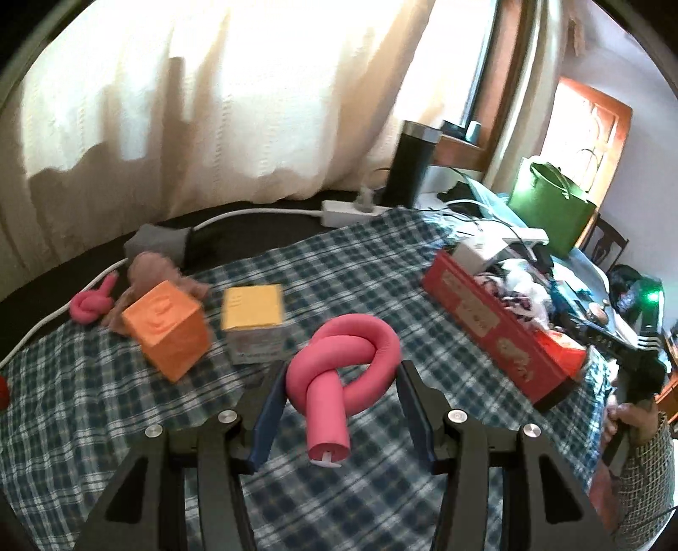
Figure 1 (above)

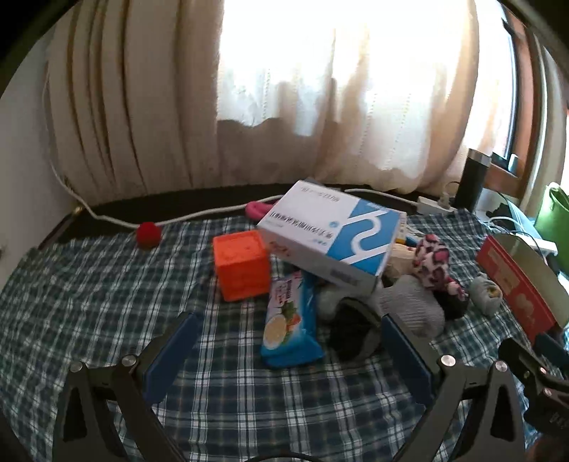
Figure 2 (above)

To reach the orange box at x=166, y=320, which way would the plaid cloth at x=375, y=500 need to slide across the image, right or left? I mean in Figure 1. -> left
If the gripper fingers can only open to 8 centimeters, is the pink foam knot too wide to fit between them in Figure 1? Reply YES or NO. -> NO
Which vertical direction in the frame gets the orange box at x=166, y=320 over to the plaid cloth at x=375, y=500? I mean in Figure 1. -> down
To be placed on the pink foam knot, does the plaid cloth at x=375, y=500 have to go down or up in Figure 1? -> up
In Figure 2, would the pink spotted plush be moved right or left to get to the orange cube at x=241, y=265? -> left
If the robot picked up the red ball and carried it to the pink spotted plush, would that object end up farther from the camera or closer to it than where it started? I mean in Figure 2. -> closer
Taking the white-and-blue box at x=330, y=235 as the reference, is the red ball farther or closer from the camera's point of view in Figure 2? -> farther
